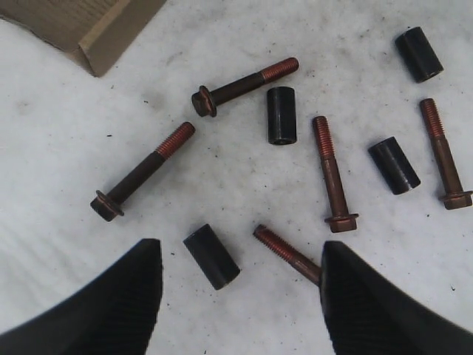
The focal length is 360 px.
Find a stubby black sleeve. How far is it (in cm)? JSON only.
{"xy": [212, 256], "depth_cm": 20.2}
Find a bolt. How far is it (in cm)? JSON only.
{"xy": [288, 255], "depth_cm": 21.3}
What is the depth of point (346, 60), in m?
0.248
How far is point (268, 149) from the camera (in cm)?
23.1
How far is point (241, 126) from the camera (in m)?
0.232
